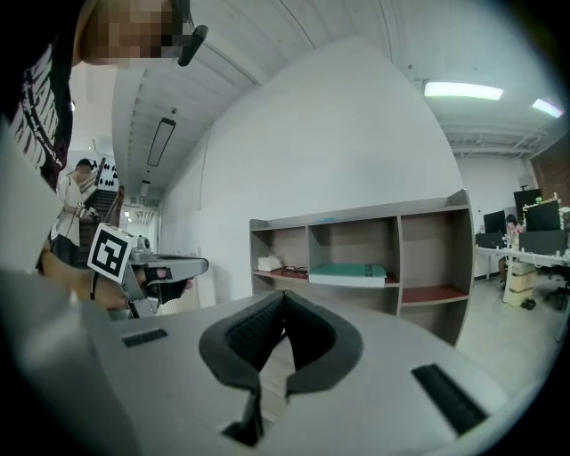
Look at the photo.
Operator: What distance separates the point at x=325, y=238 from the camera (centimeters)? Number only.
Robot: 58.4
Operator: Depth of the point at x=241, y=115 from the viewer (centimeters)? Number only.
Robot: 106.3
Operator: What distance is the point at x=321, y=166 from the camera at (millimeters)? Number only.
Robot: 610
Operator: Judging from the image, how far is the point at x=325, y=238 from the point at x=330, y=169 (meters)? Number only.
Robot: 0.321
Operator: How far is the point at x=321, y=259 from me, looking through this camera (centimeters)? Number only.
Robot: 58.4
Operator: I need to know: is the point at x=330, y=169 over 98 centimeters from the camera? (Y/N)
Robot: N
